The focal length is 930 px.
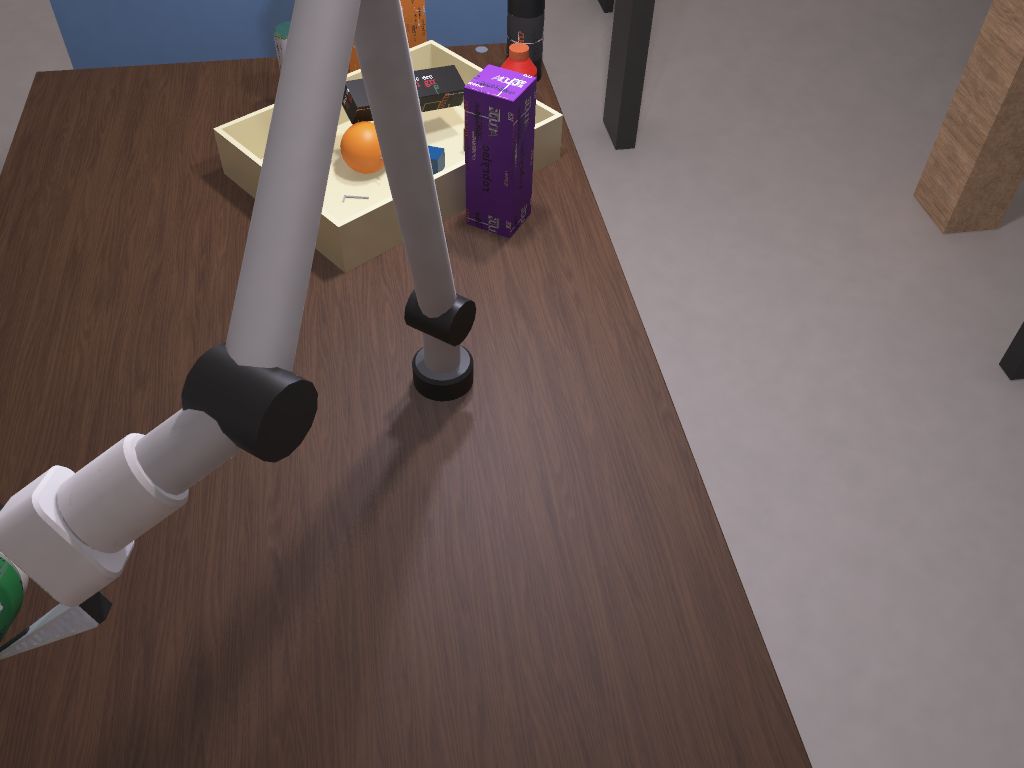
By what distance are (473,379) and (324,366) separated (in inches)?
7.08

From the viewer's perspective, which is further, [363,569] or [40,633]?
[363,569]

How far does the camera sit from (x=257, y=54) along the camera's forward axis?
1.83 m

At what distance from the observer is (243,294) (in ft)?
1.82

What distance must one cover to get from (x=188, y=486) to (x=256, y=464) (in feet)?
1.48

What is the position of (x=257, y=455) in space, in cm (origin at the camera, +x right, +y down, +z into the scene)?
(-14.8, 4.2, 54.0)

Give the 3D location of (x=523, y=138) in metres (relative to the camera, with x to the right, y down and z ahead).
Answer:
(0.015, -0.316, 1.192)

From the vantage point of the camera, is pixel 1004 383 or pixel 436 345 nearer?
pixel 436 345

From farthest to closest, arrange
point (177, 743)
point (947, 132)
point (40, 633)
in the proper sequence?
point (947, 132)
point (177, 743)
point (40, 633)

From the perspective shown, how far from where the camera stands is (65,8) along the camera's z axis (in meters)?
1.71

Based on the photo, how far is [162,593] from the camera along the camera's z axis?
35.25 inches

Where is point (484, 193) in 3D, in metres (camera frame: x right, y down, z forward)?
(-0.037, -0.255, 1.243)

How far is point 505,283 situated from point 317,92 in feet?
2.11

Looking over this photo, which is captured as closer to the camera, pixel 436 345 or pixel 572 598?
pixel 572 598

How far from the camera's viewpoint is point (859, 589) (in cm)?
184.7

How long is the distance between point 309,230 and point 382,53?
0.22m

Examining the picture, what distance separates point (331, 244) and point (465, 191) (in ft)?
0.69

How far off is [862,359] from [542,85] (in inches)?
46.35

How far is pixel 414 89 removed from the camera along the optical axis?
76.0 cm

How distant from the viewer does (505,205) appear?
1.24 m

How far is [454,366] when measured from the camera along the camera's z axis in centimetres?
105.3

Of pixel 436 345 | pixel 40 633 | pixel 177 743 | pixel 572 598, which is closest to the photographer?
pixel 40 633

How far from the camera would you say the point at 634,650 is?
2.839 feet
